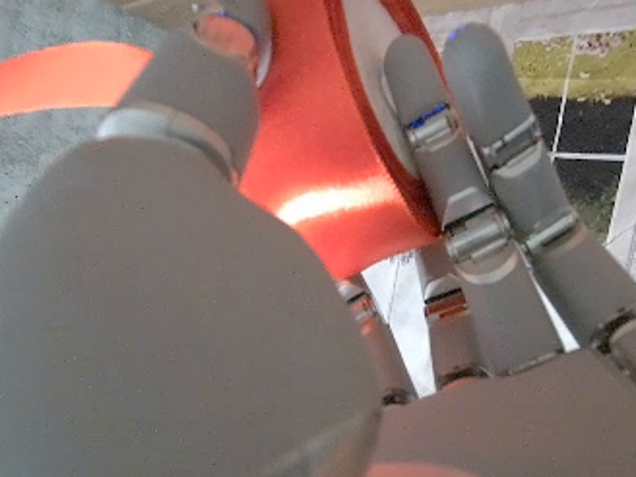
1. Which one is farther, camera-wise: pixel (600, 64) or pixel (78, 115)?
Probably pixel (78, 115).
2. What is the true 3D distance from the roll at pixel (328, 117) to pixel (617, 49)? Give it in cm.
I get 49.0 centimetres.
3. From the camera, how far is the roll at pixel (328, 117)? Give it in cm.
Approximately 11.0 centimetres.
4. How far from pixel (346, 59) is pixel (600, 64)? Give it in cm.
About 47.9 centimetres.
